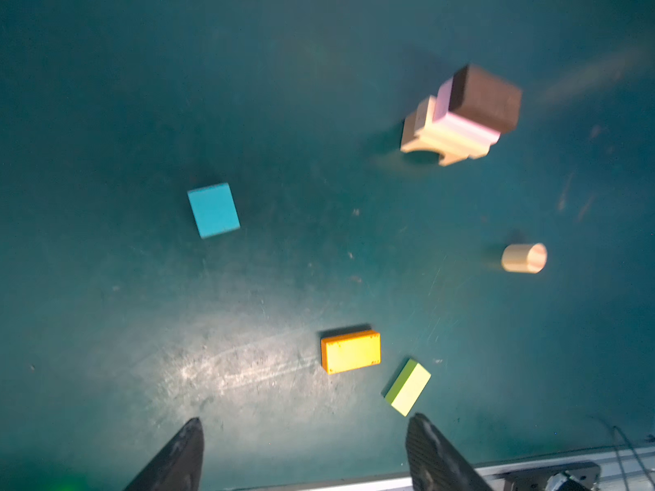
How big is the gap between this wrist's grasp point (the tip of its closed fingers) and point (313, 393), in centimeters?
18.8

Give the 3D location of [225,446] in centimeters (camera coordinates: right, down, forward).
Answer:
(-9.2, 16.9, 22.8)

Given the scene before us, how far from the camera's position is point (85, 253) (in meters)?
0.19

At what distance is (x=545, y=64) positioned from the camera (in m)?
0.37

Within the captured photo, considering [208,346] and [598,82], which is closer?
[208,346]

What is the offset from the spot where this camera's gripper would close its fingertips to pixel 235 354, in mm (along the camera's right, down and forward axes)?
(-73, 32, 141)

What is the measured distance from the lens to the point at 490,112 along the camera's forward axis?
22.9cm

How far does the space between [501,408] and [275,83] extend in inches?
17.34

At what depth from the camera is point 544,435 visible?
39.8cm

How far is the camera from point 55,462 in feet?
0.59

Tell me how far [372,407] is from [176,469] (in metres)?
0.26

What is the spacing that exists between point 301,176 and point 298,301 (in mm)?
106

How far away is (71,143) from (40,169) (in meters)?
0.03

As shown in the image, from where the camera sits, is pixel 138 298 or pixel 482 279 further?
pixel 482 279

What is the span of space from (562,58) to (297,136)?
0.36 metres

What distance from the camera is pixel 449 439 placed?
33.1 cm

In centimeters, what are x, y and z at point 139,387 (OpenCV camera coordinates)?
(-15.1, 10.6, 20.1)

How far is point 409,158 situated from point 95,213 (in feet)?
0.92

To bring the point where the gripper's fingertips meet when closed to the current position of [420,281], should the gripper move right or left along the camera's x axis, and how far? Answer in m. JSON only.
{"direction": "right", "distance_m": 0.108}

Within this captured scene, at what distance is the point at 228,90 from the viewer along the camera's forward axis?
8.87 inches

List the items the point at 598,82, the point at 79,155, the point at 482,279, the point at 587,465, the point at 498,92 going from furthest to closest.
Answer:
the point at 587,465
the point at 598,82
the point at 482,279
the point at 498,92
the point at 79,155

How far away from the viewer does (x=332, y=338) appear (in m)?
0.26

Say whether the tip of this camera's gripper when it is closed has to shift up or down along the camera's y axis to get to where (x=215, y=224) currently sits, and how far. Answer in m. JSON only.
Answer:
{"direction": "up", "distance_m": 0.072}

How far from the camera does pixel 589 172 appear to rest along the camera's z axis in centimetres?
40.9

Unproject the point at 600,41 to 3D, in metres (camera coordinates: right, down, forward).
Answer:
(0.341, -0.239, 0.402)

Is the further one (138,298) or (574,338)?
(574,338)

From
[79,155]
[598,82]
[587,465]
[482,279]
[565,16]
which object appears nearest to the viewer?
[79,155]
